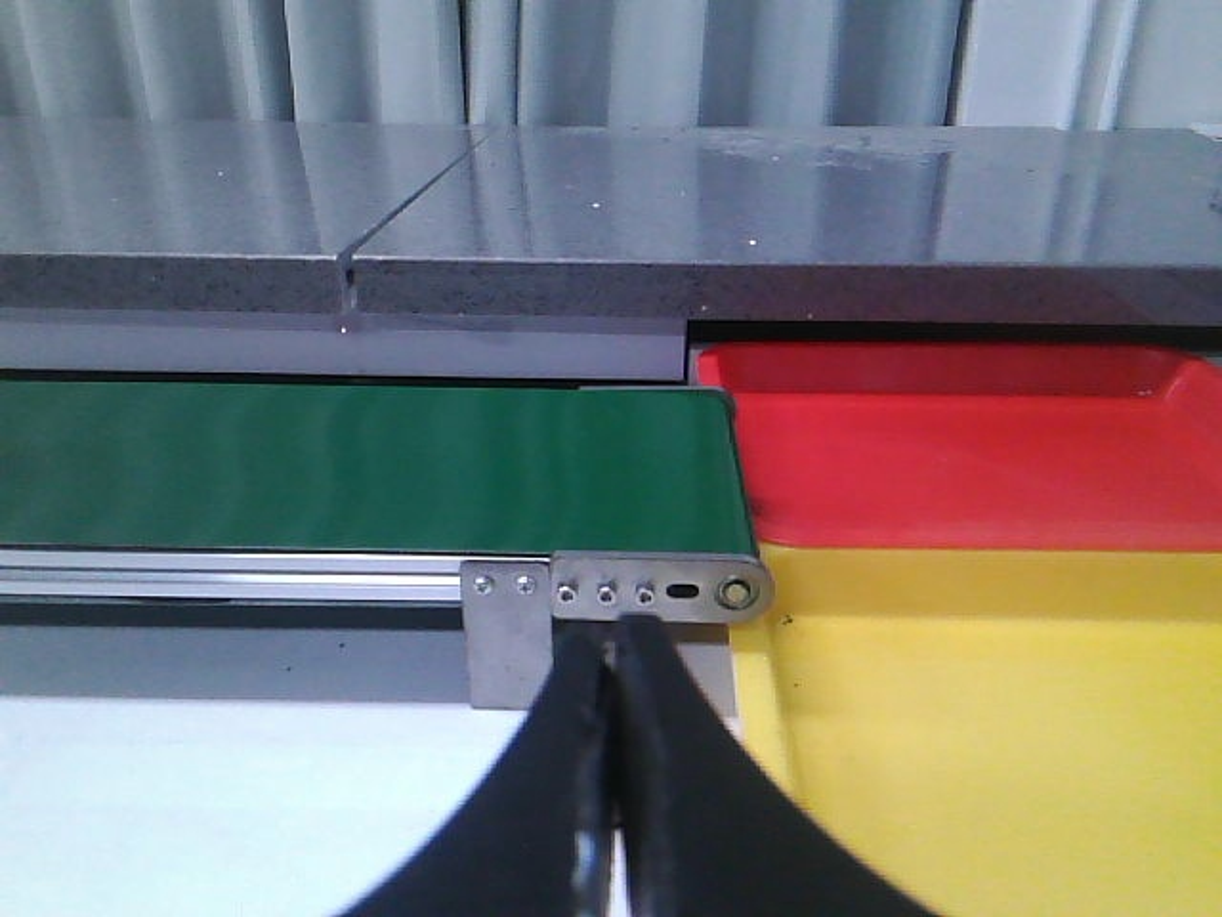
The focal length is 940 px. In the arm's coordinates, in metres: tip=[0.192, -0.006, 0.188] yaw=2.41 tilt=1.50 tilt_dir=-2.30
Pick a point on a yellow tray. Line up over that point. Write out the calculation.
Yellow tray: pixel (991, 725)
Spot straight below the gripper: below the picture
Offset right in the picture ≈ 0.133 m
Offset up in the picture ≈ 0.188 m
Picture right, in the arm's axes = (cos(yaw), sin(yaw)) = (cos(2.41), sin(2.41)) = (-0.744, 0.668)
Picture up, in the arm's axes = (-sin(yaw), cos(yaw)) = (-0.668, -0.744)
Move = offset right × picture right + offset up × picture up = 0.133 × (-0.744, 0.668) + 0.188 × (-0.668, -0.744) = (-0.225, -0.051) m
Goal = tip + move = (0.192, -0.006) + (-0.225, -0.051) = (-0.033, -0.057) m
Length of the move = √((-0.225)² + (-0.051)²) = 0.231 m
Lined up before the move (within 0.02 m)? 0.231 ≥ 0.02, so no
